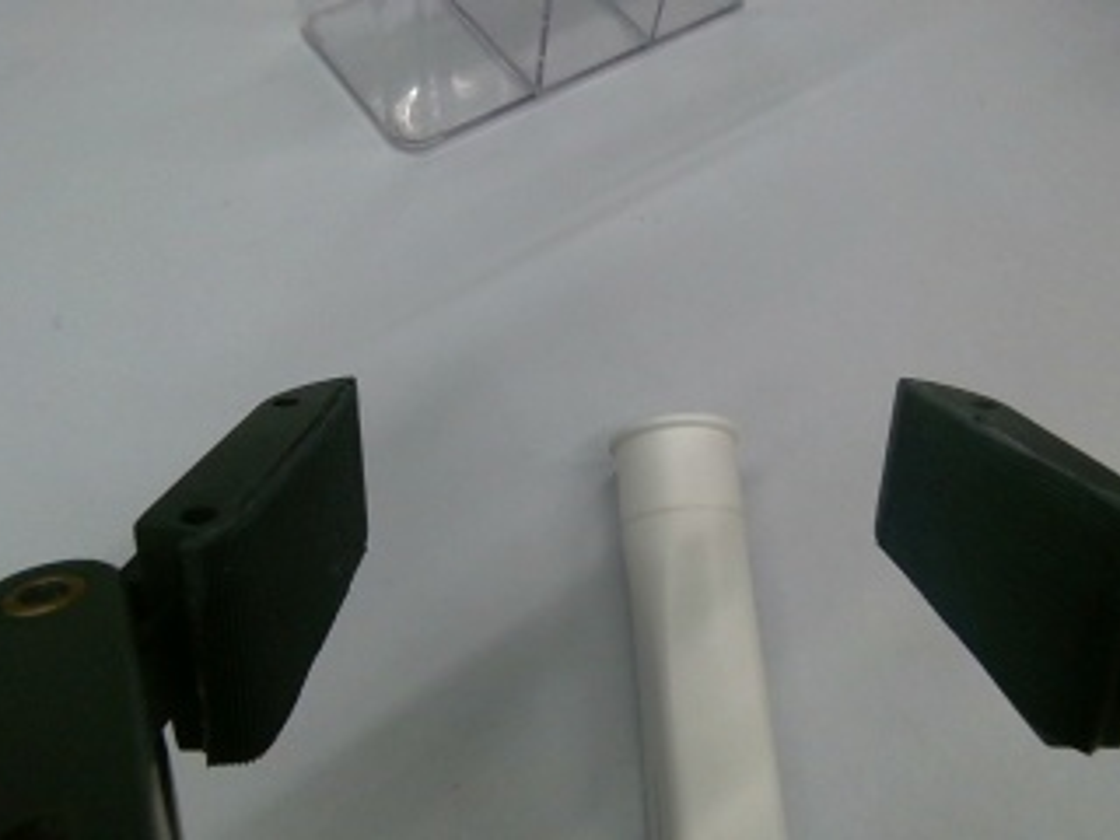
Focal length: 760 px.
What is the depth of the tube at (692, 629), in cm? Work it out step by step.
Real size ≈ 2.4 cm
Opposite edges: (631, 635), (757, 624)
Size in the image = sqrt((757 - 631)^2 + (635 - 624)^2) = 126 px
Distance from the camera = focal length * real size / size in the image = 760 * 2.4 / 126 = 14.5 cm
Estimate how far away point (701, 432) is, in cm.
15.4
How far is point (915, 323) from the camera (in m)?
0.195
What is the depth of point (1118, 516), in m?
0.071
